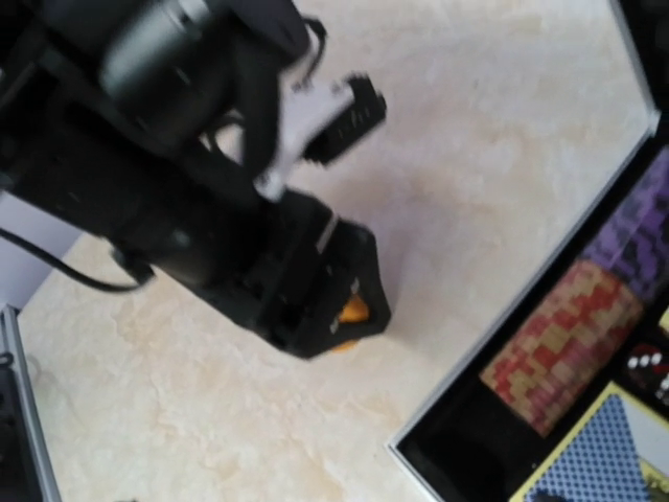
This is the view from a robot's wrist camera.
Checking: how far is point (658, 384) from my camera right now in inches?
approx. 7.6 in
Checking: how far is point (147, 19) from my camera right now in inches?
approx. 5.6 in
Checking: how far is point (178, 461) from my camera right now in inches?
approx. 13.2 in
Checking: how far is point (106, 378) from my camera right now in inches?
approx. 16.6 in
